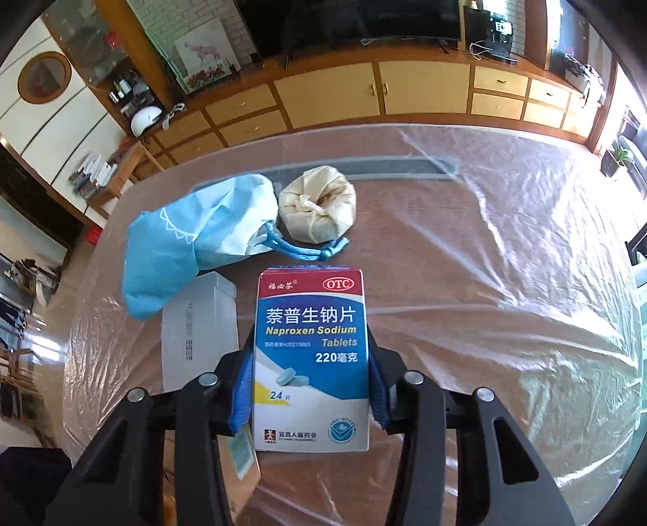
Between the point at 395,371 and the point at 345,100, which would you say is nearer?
the point at 395,371

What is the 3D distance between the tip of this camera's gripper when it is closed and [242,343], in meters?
0.06

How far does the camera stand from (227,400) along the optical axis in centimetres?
7.2

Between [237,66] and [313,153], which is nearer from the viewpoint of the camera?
[313,153]

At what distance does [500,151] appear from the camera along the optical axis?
0.17 meters

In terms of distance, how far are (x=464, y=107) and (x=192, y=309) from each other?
1.72 metres

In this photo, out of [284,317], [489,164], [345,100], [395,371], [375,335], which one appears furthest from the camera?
[345,100]

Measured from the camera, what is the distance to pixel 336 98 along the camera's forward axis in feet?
3.83

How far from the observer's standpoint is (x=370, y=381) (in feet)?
0.29

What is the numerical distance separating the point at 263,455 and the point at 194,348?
82 mm

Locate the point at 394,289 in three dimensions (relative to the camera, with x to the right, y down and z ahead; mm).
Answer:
(51, 10, 147)

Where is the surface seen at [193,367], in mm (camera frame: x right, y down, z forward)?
(-76, 61, 138)

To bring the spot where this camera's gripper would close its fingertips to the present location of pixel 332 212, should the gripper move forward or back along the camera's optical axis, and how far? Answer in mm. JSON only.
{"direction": "forward", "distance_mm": 21}

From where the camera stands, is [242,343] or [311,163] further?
[311,163]

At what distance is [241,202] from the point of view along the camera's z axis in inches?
5.62

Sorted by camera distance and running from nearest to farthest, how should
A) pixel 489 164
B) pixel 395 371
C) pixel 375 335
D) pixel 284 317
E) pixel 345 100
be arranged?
pixel 395 371, pixel 284 317, pixel 375 335, pixel 489 164, pixel 345 100

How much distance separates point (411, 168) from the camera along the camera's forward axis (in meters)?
0.18

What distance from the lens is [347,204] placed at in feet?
0.51

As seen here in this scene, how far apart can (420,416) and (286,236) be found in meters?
0.14

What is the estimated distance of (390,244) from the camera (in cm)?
16.0

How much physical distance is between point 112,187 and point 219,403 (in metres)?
1.71

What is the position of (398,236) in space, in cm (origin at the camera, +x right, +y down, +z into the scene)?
(5.9, -2.5, 16.1)

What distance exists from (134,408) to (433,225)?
0.19 metres

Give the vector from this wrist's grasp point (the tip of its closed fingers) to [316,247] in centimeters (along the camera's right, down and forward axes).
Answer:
(0.2, -5.3, 3.1)

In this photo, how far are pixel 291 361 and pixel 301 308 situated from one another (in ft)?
0.08

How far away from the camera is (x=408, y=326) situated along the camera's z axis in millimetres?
136

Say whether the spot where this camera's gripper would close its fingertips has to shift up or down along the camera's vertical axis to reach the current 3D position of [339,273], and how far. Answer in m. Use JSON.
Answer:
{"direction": "up", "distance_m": 0.036}
